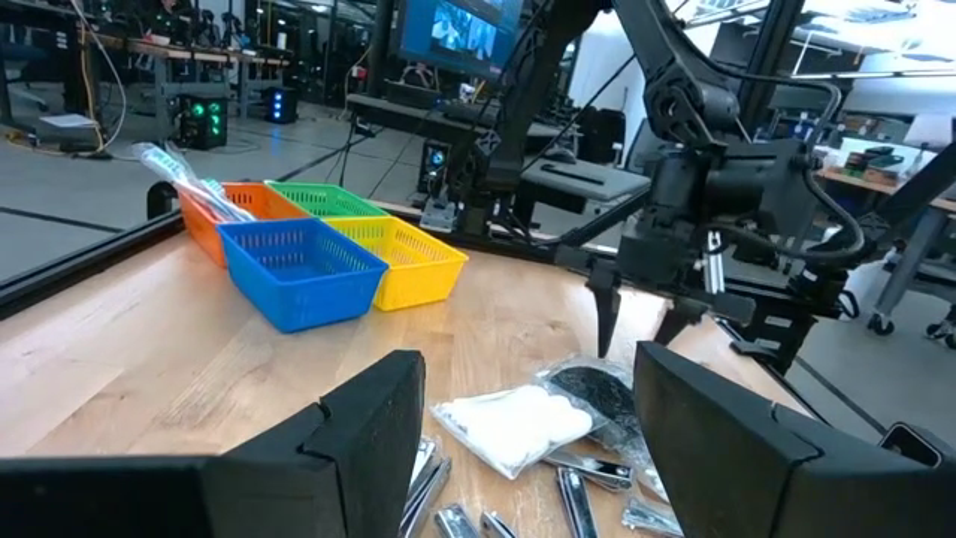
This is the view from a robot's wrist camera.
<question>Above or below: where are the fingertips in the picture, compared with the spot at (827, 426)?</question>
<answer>In the picture, the fingertips are above the spot at (827, 426).</answer>
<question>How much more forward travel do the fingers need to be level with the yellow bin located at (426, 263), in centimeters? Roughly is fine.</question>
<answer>38 centimeters more.</answer>
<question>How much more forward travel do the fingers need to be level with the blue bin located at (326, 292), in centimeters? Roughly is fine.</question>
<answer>31 centimeters more.</answer>
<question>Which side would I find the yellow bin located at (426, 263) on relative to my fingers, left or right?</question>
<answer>Left, no doubt.</answer>
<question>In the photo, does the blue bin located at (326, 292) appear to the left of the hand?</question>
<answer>Yes.</answer>
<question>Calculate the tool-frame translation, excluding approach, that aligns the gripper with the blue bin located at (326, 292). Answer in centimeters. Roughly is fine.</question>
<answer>It's 15 centimeters left and 11 centimeters down.</answer>
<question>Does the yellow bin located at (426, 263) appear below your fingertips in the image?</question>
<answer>No.</answer>
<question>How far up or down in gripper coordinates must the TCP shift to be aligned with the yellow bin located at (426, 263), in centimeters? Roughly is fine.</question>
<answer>Move the gripper 11 centimeters down.</answer>
